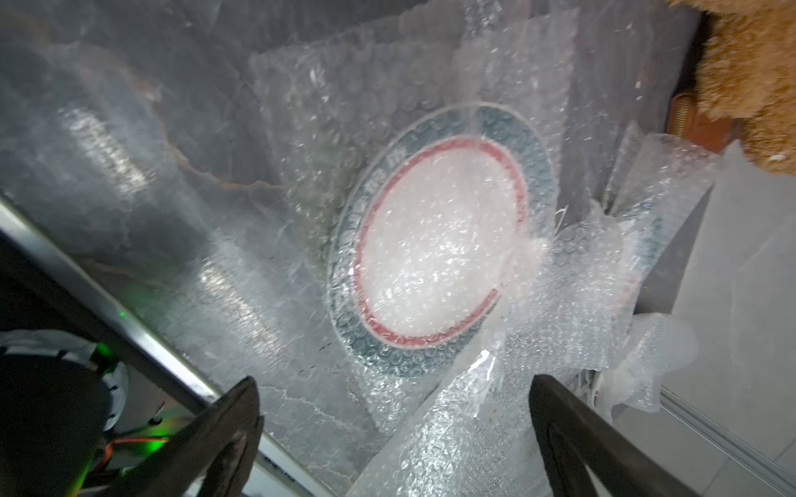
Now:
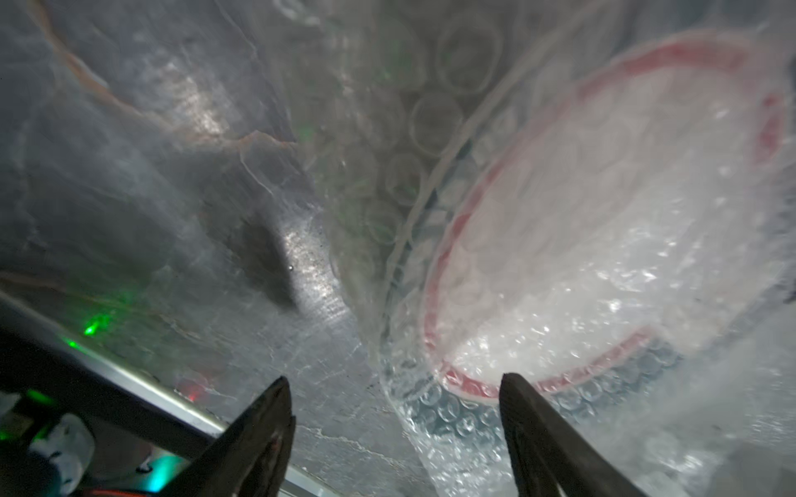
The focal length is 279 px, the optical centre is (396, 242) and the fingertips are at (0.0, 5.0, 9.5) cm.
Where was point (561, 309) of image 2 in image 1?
[427, 266]
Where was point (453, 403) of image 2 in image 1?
[378, 347]
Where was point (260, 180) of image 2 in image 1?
[258, 205]
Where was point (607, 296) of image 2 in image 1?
[447, 258]
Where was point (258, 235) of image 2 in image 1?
[254, 237]
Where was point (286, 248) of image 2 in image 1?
[270, 244]
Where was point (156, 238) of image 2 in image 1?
[195, 240]
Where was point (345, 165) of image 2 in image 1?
[306, 194]
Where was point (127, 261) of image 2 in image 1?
[174, 255]
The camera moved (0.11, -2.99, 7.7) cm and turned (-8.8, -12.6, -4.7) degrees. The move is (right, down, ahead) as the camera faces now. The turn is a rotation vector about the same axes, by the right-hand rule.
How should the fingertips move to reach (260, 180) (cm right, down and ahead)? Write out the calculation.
Match in image 1: (258, 205)
Lens distortion: small
Corrected for the turn = (258, 205) rotated by (8.8, 12.6, 4.7) degrees = (330, 156)
Parallax in x = 330 - 260 = 70 px
Pixels from centre = 330 - 396 = -66 px
Depth = (focal length × move right - pixels from centre × move ahead) / parallax = (279 × 0.11 - (-66) × 7.7) / 70 = (30.69 - (-508.2)) / 70 = 538.89 / 70 = 7.7 cm
Right of the camera = (x - centre x) × depth / focal length = (260 - 396) × 7.7 / 279 = -3.8 cm
Down from the camera = (y - centre y) × depth / focal length = (180 - 242) × 7.7 / 279 = -1.7 cm
From the fingertips = (right, down, depth) - fingertips = (-3.8, -1.7, 7.7) - (0.0, 5.0, 9.5) = (-3.8, -6.7, -1.8) cm
Would closing now pinch that exact spot? no
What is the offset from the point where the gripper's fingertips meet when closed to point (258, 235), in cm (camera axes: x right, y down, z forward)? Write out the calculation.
Match in image 1: (254, 237)
Lens distortion: small
Corrected for the turn = (254, 237) rotated by (8.8, 12.6, 4.7) degrees = (325, 187)
Parallax in x = 325 - 258 = 67 px
Pixels from centre = 325 - 396 = -71 px
Depth = (focal length × move right - pixels from centre × move ahead) / parallax = (279 × 0.11 - (-71) × 7.7) / 67 = (30.69 - (-546.7)) / 67 = 577.39 / 67 = 8.6 cm
Right of the camera = (x - centre x) × depth / focal length = (258 - 396) × 8.6 / 279 = -4.3 cm
Down from the camera = (y - centre y) × depth / focal length = (235 - 242) × 8.6 / 279 = -0.2 cm
From the fingertips = (right, down, depth) - fingertips = (-4.3, -0.2, 8.6) - (0.0, 5.0, 9.5) = (-4.3, -5.2, -0.9) cm
Would closing now pinch that exact spot? no
